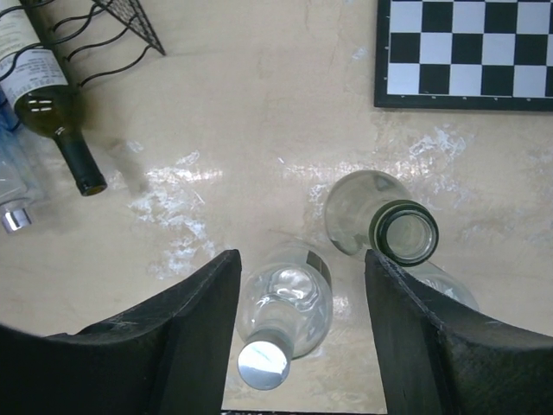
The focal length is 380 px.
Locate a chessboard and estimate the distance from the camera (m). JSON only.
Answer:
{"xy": [515, 52], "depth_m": 0.412}

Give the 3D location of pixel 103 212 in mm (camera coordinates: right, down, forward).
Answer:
(-225, 6, 507)

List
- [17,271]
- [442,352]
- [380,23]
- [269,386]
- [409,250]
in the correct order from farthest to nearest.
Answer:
[17,271], [380,23], [269,386], [409,250], [442,352]

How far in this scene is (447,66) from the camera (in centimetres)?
42.3

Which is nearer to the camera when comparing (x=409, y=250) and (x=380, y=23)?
(x=409, y=250)

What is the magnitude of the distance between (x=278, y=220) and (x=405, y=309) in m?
0.387

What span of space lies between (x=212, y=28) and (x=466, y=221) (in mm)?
397

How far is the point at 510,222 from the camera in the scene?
43.7cm

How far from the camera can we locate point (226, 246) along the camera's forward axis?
48.6 cm

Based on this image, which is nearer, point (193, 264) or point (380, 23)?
point (380, 23)

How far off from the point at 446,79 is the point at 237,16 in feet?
0.876

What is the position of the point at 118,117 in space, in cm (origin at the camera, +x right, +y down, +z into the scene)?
(-20.2, -11.6, 50.0)

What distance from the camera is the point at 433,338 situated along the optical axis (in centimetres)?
7.2

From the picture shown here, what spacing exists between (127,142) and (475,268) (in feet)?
1.539

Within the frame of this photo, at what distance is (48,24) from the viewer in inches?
19.95

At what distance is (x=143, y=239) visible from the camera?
50.1cm

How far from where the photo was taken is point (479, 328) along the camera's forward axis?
6.7 centimetres

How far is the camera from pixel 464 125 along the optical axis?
0.441m

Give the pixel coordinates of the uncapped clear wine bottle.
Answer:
(390, 220)
